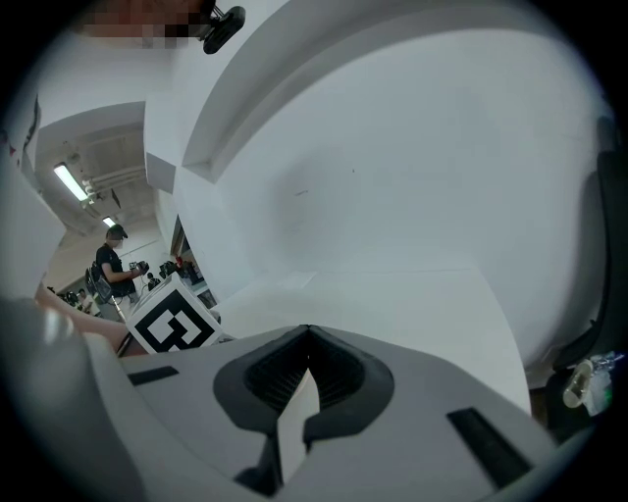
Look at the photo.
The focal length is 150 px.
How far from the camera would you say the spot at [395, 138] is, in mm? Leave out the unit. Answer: 253
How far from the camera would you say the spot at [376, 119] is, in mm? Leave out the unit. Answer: 254
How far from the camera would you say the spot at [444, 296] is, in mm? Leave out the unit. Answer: 229
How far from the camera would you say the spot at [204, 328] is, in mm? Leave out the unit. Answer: 102
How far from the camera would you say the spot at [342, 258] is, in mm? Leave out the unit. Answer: 452
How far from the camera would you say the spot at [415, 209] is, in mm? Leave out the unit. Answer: 292
